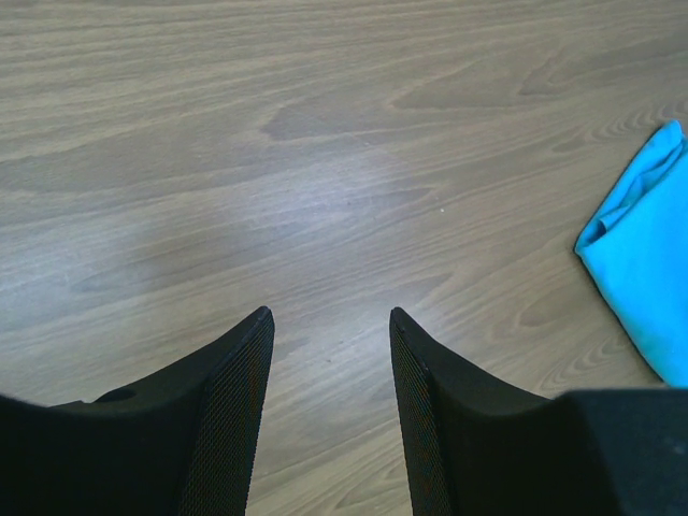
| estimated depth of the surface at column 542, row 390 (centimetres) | 39.4 |
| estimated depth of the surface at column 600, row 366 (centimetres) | 42.5 |
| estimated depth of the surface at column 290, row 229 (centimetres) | 29.9 |
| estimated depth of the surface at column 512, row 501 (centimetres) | 4.8 |
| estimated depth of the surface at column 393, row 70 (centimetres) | 32.9 |
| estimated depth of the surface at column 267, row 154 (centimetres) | 29.2 |
